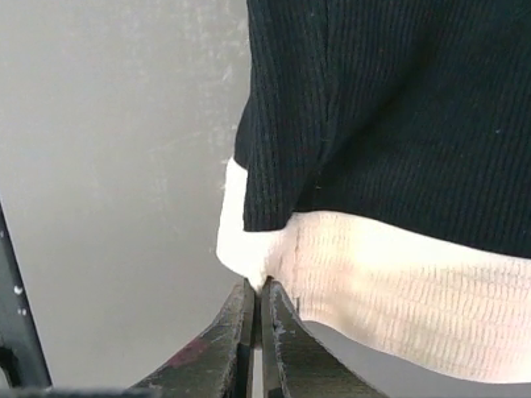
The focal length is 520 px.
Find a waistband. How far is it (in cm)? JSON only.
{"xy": [444, 298], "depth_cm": 14.0}
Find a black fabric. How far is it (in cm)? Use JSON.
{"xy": [457, 75], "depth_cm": 13.9}
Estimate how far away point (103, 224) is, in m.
0.203
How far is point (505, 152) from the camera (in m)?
0.133
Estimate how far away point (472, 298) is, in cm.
13.8
